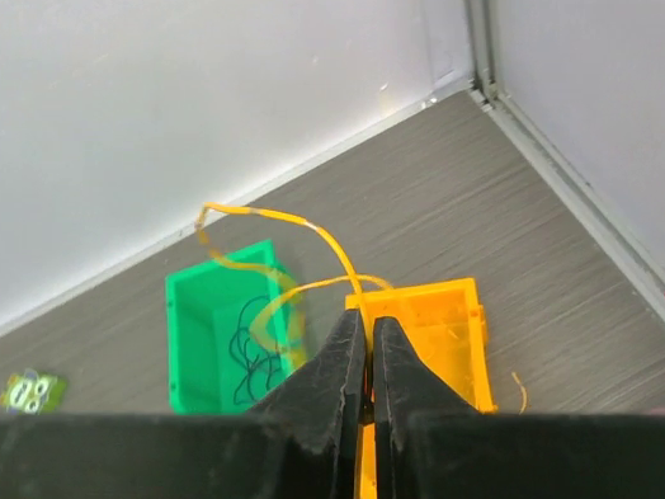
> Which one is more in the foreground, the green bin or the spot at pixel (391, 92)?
the green bin
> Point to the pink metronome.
not in view
